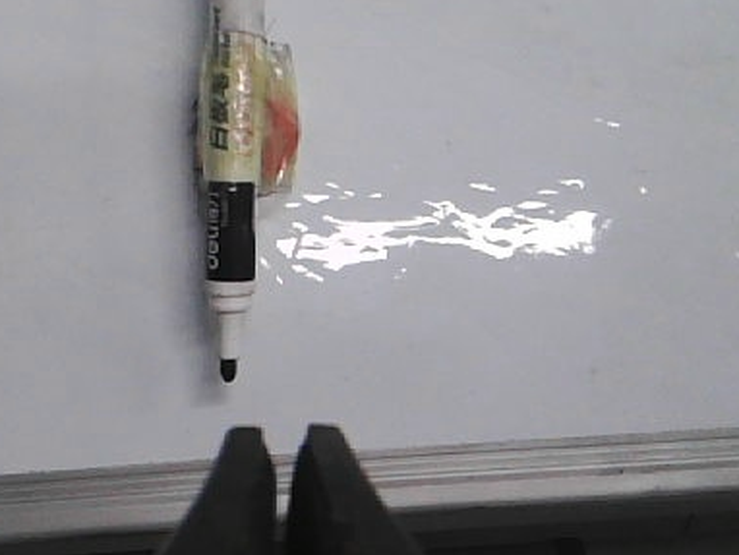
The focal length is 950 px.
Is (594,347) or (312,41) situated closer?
(312,41)

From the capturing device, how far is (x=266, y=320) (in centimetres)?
28.5

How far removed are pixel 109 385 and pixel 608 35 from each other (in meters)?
0.182

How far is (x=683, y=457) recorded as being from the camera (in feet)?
1.009

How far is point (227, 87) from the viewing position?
0.251 meters

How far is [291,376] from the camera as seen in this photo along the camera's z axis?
0.945 ft

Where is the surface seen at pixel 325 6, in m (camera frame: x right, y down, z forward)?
(-0.013, -0.080, 0.278)

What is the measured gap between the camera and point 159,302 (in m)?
0.279

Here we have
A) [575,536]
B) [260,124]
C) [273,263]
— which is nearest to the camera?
[260,124]

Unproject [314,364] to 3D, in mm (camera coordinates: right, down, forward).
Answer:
(-17, 26, 289)

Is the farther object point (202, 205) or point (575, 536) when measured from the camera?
point (575, 536)

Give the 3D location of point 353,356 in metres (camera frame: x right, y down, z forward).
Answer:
(-0.005, 0.024, 0.290)

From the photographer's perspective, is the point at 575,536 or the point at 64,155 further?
the point at 575,536

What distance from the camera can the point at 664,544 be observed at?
412mm

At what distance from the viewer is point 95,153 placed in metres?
0.272

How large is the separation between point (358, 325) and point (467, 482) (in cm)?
5.7

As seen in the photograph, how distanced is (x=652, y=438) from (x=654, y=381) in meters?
0.017

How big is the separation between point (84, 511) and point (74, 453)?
17mm

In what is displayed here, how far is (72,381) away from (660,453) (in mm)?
180

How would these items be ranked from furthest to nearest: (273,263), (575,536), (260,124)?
(575,536) → (273,263) → (260,124)

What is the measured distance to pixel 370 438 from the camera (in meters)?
0.293

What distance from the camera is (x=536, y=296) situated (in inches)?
11.68

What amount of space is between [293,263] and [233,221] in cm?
3.3
